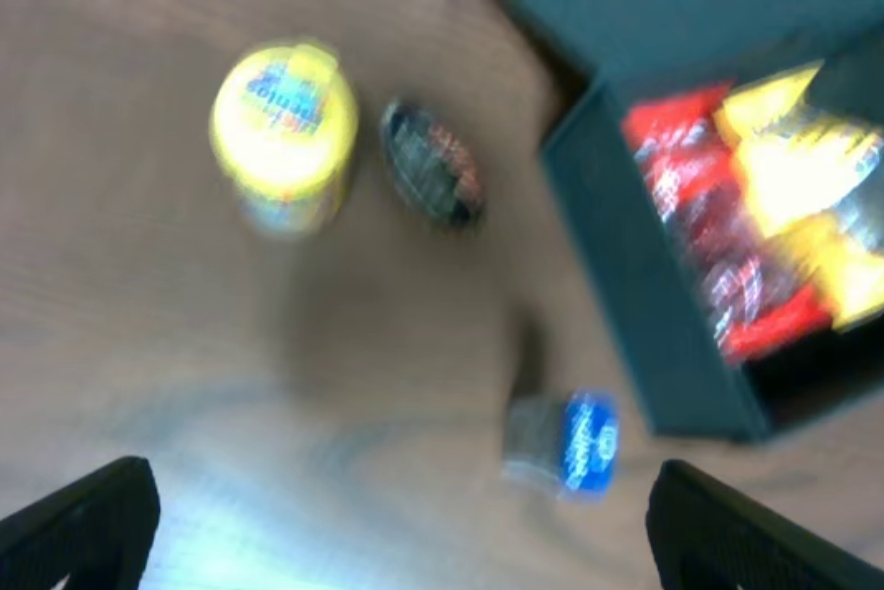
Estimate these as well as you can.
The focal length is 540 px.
[request] Can you tell me the distance from the gripper's fingers to the lid at x=283, y=113?
[reply] 161 millimetres from the fingertips.
[request] Say how the jaws should travel, in their own frame, to arrive at the container at x=650, y=48.
[reply] The fingertips need to go 127 millimetres to the right, 67 millimetres up and 227 millimetres forward.
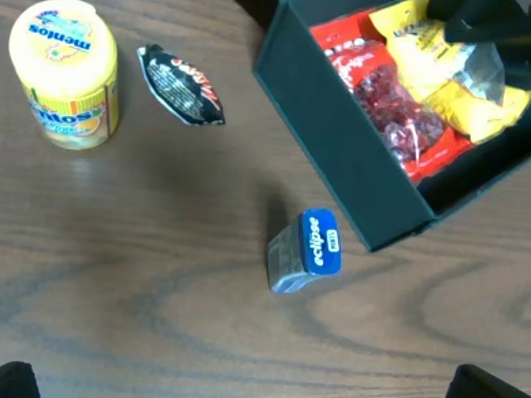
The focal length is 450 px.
[request] Can you tell me the distance from the gripper's fingers to the container at x=63, y=45?
[reply] 215 millimetres from the fingertips.
[request] Say how the jaws should travel, in their own frame, to arrive at the black snack packet.
[reply] The fingertips need to go 42 millimetres to the left, 21 millimetres up and 276 millimetres forward.
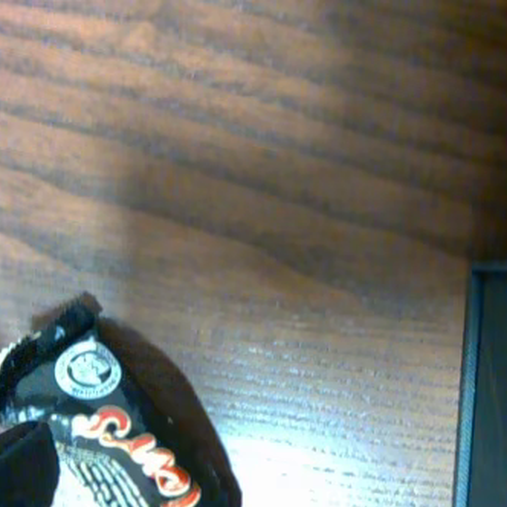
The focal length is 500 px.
[request] Can you tell me the distance from the gripper's fingers to the black snack packet?
[reply] 61 millimetres from the fingertips.
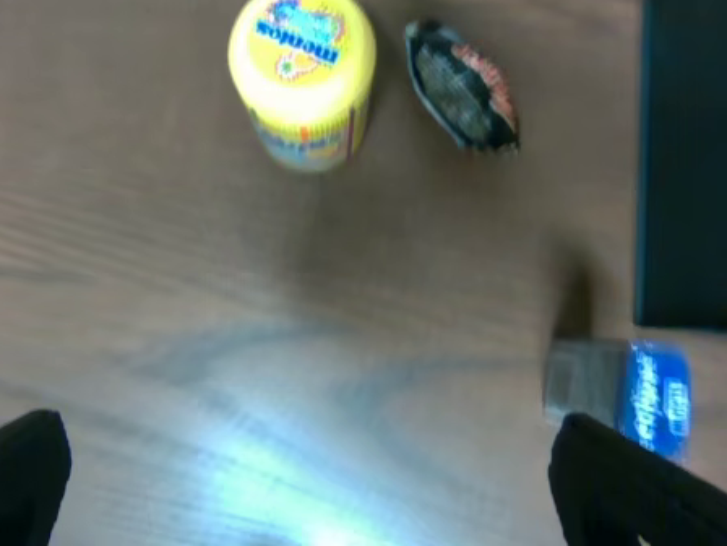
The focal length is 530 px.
[request] Can you tell me the distance from the gripper's fingers to the lid at x=304, y=33?
[reply] 150 millimetres from the fingertips.
